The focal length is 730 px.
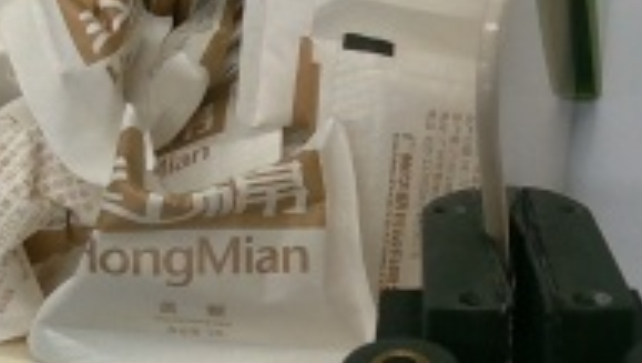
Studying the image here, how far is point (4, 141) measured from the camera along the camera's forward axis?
0.150 metres

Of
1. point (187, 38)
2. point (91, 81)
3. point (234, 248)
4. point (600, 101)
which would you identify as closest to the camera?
point (234, 248)

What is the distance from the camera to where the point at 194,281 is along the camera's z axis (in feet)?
0.360

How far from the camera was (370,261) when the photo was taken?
121 millimetres

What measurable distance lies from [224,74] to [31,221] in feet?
0.163

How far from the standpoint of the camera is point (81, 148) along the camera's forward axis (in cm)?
14.2

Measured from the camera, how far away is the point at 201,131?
162mm

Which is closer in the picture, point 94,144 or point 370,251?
point 370,251

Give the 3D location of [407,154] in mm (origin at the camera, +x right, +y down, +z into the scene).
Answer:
(15, -5, 125)

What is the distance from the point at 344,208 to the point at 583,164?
0.104 meters

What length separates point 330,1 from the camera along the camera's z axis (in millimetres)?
147

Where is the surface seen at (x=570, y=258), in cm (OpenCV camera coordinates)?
(2.9, 0.9, 8.1)

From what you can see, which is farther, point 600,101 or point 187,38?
point 600,101

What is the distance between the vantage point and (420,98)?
4.97 inches

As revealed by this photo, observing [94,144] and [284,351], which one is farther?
[94,144]

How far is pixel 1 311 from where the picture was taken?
5.87 inches

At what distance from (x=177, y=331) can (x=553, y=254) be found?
60mm

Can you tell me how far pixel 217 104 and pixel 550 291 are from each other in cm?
10.4

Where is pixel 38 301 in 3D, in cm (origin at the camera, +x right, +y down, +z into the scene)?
(-5.5, 2.4, 15.3)

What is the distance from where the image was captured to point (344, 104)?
0.414 feet

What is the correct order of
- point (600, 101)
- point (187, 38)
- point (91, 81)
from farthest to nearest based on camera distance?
point (600, 101), point (187, 38), point (91, 81)

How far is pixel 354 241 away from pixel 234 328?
22mm
